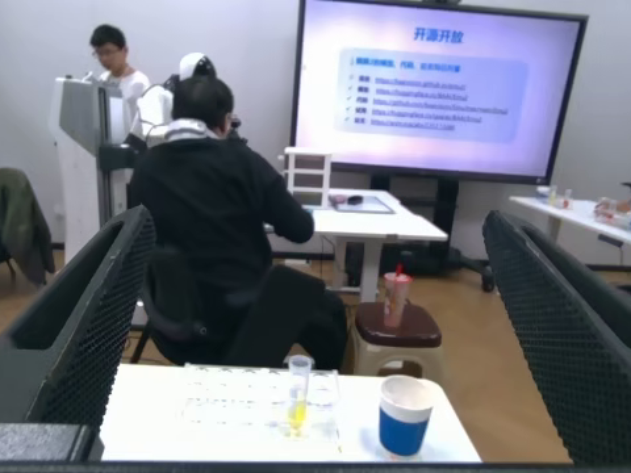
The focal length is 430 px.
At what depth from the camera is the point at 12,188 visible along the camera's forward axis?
2.425 meters

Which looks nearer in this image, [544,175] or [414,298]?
[414,298]

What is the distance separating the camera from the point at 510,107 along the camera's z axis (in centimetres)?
307.9

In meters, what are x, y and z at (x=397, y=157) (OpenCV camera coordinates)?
(0.592, -0.578, 3.157)

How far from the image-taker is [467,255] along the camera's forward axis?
3.749 meters

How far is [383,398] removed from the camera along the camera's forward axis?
57.8 cm

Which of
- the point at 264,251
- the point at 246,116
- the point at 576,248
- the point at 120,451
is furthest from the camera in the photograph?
the point at 576,248

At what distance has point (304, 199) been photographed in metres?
2.308

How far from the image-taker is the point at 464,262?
3322mm

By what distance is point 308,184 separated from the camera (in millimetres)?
2288

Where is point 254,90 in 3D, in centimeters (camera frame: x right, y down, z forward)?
(-45.9, -109.3, 316.8)

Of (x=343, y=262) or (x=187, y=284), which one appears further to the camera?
(x=343, y=262)

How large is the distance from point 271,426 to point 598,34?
3748 millimetres

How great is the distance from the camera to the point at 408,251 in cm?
345.6

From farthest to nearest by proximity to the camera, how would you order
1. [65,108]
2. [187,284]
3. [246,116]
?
[246,116] → [65,108] → [187,284]

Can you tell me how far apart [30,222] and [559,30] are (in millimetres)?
3614

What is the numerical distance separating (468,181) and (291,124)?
1.542 meters

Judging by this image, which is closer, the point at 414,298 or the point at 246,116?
the point at 414,298

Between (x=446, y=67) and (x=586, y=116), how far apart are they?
1.245 metres

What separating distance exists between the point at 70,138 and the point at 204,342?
1.446 m

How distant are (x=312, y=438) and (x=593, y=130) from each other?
3663 mm

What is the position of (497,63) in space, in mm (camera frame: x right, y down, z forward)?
(1235, -1177, 2987)

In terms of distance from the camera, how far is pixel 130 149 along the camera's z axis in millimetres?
2092
